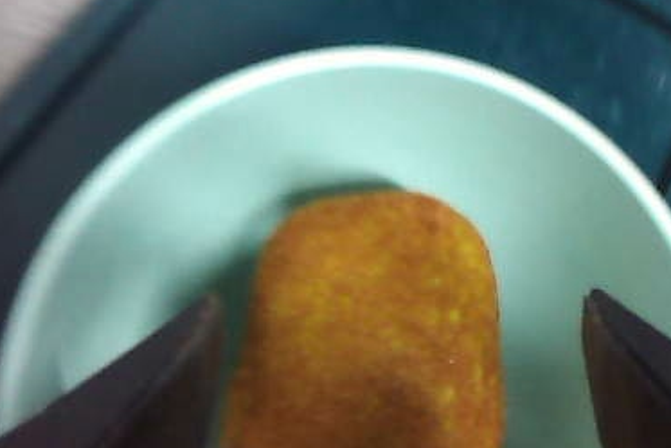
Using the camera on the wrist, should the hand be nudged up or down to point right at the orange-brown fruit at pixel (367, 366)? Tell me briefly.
Nudge it down.
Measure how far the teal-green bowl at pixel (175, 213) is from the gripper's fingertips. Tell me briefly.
Approximately 7 cm.
